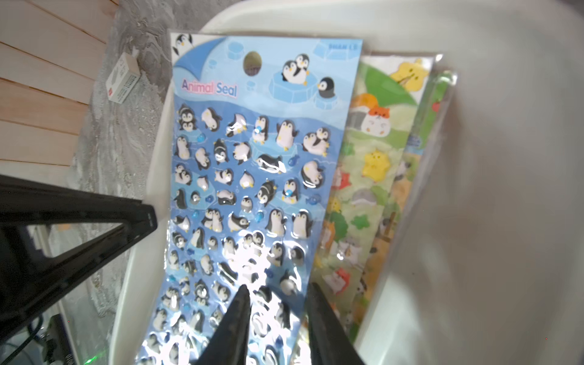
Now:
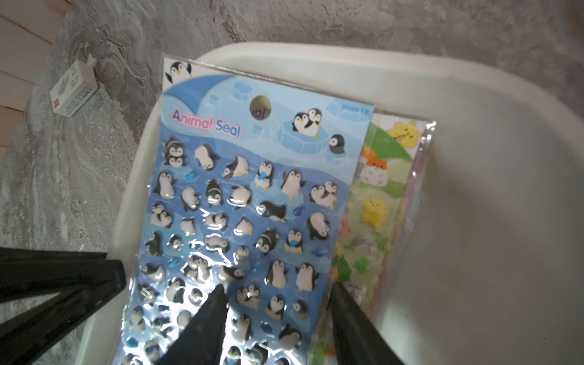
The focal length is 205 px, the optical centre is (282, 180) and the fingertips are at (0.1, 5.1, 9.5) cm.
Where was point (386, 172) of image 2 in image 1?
[389, 120]
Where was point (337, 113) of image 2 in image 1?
[324, 55]
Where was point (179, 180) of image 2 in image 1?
[192, 143]
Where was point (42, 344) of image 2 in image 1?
[98, 261]
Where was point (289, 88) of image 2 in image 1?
[275, 39]
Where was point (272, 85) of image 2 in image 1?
[260, 39]
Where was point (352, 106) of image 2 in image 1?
[339, 44]
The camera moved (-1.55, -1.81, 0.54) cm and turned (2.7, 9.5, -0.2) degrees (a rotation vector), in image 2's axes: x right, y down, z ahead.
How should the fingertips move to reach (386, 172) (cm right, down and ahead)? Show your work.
In image 1: (389, 120)
Lens distortion: small, but non-square pixels can throw off triangulation
Depth by eye: about 8.3 cm
Right of the camera = (x - centre x) * depth / focal length = (386 - 282) * 8.3 / 205 = 4.2 cm
Down from the camera = (y - centre y) * depth / focal length = (172 - 180) * 8.3 / 205 = -0.3 cm
From the fingertips = (right, down, depth) - fingertips = (4.2, -0.3, 8.3) - (0.1, 5.1, 9.5) = (4.1, -5.4, -1.2) cm
Is that point where the fingertips would close? no
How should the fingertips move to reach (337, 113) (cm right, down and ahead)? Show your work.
In image 1: (324, 55)
Lens distortion: small, but non-square pixels can throw off triangulation
Depth by eye: about 8.3 cm
Right of the camera: about 2.2 cm
Down from the camera: about -2.5 cm
From the fingertips = (right, down, depth) - fingertips = (2.2, -2.5, 8.3) - (0.1, 5.1, 9.5) = (2.1, -7.6, -1.2) cm
Is that point where the fingertips would close? no
